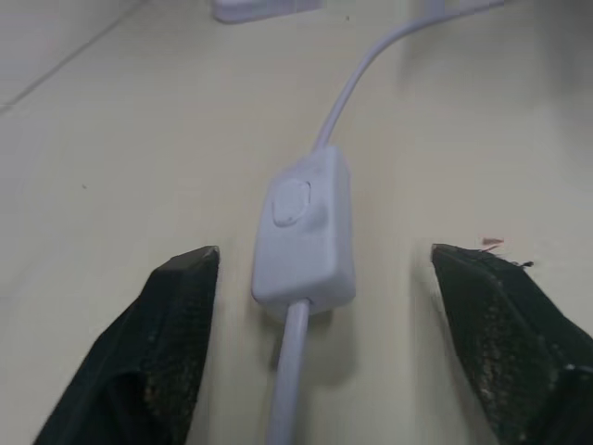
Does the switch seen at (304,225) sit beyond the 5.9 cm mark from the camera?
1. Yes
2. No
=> 1.
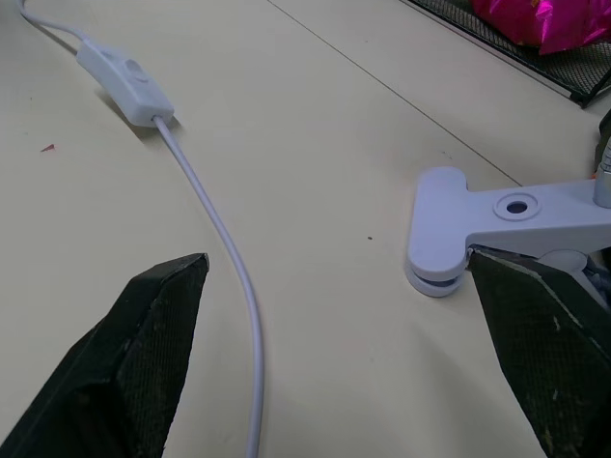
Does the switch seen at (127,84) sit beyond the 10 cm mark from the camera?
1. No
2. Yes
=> 2.
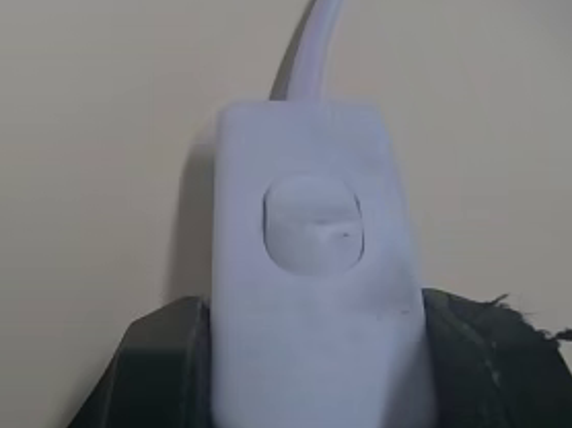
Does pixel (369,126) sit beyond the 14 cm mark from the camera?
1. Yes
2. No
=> 2.
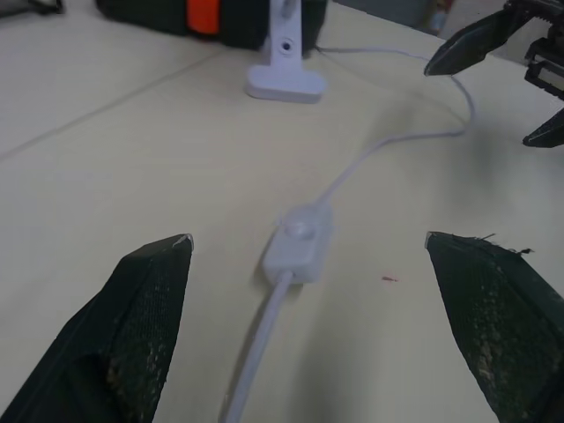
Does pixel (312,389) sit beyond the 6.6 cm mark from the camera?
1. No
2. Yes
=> 2.
